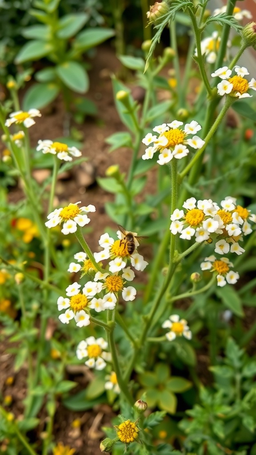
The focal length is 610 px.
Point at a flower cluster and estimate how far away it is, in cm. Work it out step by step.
Position in the image: (172, 141)
Edge pixels: (142, 157), (201, 128)
Apparent size = sqrt((201 - 142)**2 + (157 - 128)**2) = 66 px
Real size ~ 4.1 cm
Depth = focal length * real size / apparent size = 610 * 4.1 / 66 = 37.9 cm
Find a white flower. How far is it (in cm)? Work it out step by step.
Position in the image: (23, 117)
Edge pixels: (5, 121), (41, 114)
Apparent size = sqrt((41 - 5)**2 + (121 - 114)**2) = 37 px
Real size ~ 2.8 cm
Depth = focal length * real size / apparent size = 610 * 2.8 / 37 = 46.2 cm
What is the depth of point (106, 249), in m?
0.38
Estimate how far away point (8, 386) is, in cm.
58.5
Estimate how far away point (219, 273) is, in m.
0.41
